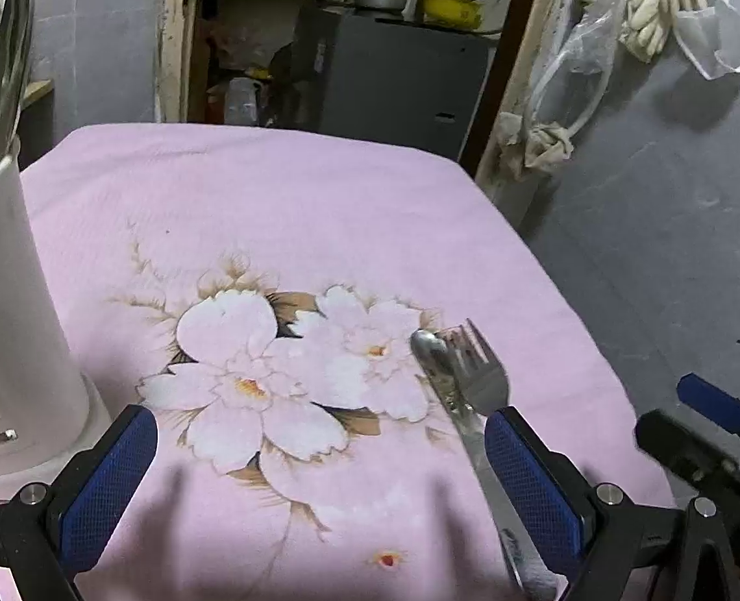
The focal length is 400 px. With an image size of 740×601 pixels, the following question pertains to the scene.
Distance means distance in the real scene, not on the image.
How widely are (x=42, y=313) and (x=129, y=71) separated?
0.655m

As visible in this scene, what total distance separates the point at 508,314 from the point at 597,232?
0.612 meters

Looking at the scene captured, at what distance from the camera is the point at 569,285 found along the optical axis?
815 millimetres

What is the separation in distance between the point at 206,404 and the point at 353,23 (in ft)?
3.348

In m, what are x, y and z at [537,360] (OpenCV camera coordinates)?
(0.111, 0.039, 0.246)

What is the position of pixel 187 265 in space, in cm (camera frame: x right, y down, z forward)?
(-10.7, -2.0, 21.8)

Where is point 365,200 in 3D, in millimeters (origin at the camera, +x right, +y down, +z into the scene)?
(-3, -85, 332)

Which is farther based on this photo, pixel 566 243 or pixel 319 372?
pixel 566 243

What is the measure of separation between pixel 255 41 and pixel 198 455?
186.5 centimetres

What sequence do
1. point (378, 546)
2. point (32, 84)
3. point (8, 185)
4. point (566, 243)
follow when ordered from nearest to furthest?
point (8, 185) < point (378, 546) < point (32, 84) < point (566, 243)

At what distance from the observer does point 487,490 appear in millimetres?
163

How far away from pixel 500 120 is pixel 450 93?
1.398 feet

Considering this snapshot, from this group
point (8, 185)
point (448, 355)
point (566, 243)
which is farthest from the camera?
point (566, 243)

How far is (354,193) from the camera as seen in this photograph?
335 mm

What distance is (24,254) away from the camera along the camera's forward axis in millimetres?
72

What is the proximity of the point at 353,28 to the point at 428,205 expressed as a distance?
0.792 metres

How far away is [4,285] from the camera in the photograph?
0.066 metres

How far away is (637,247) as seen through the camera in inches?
24.91

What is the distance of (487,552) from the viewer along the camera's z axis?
0.141 metres

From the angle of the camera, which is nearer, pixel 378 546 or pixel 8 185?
pixel 8 185

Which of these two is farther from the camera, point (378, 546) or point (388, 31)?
point (388, 31)

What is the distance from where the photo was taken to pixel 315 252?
0.855 feet

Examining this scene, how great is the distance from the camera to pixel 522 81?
730 mm
